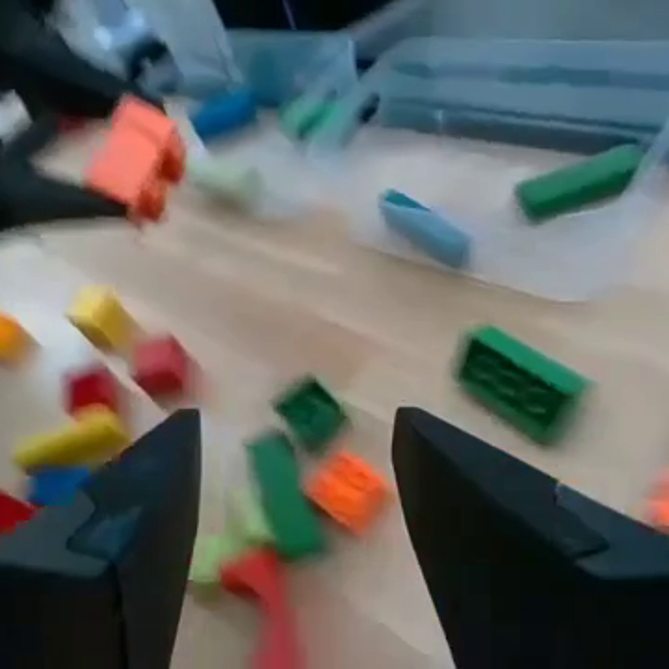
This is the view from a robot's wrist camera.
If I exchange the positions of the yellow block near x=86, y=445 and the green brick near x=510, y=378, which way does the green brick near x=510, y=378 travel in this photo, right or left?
left

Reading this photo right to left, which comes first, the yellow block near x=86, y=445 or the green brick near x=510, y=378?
the green brick

